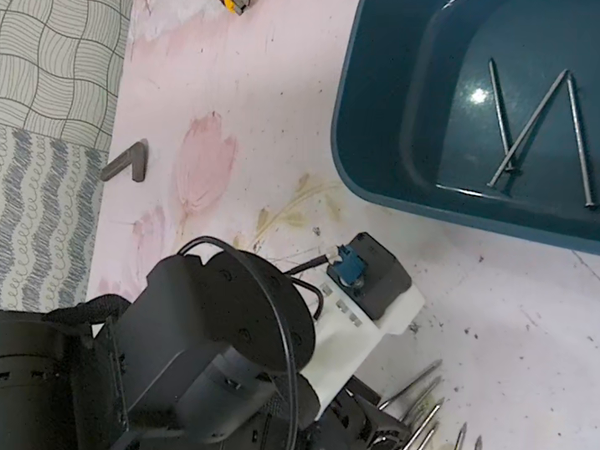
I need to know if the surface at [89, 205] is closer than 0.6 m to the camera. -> No
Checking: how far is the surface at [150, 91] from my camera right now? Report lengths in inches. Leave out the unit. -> 28.5
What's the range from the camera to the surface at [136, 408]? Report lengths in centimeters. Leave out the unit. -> 22.3
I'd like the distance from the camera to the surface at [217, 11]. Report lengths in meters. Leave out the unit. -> 0.631
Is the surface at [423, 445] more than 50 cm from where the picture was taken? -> No
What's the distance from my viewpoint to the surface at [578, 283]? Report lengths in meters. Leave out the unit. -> 0.338
